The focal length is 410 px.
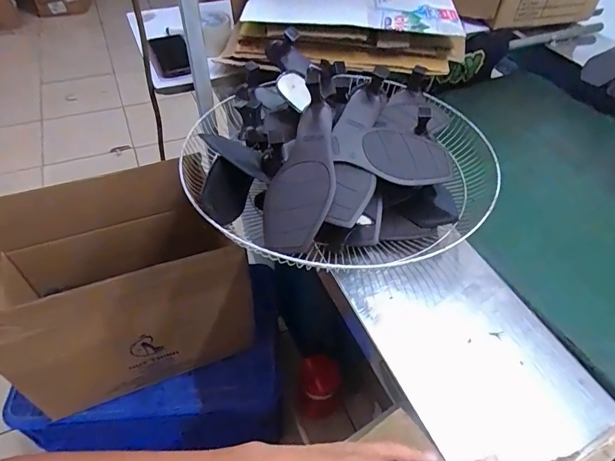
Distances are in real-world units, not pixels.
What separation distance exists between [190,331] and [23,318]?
28.7cm

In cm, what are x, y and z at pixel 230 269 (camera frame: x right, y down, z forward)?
(-14.1, 7.2, 76.4)

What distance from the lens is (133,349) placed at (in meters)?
0.806

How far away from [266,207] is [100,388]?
0.616 m

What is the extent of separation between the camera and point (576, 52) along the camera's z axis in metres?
1.145

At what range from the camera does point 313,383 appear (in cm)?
106.1

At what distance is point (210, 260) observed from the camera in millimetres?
718

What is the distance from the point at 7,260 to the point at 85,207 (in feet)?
0.689

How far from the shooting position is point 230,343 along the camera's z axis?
95.1cm

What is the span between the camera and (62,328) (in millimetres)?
700

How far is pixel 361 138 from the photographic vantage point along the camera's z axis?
21.11 inches

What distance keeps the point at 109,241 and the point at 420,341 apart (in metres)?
0.771

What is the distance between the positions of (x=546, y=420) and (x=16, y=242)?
0.990 metres

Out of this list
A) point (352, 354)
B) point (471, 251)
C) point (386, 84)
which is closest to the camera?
point (471, 251)

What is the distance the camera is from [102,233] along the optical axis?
0.939 metres

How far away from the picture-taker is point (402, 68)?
2.633ft

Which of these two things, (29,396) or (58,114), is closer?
(29,396)

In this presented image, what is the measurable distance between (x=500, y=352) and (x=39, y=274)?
3.138ft

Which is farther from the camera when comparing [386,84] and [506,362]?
[386,84]

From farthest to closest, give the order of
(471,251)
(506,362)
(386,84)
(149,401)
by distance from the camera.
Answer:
(149,401) > (386,84) > (471,251) > (506,362)

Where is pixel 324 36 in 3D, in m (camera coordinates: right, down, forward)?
(0.030, -0.342, 0.731)

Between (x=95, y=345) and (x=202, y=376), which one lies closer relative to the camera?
(x=95, y=345)

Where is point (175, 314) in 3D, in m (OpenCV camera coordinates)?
(-0.250, 0.159, 0.785)
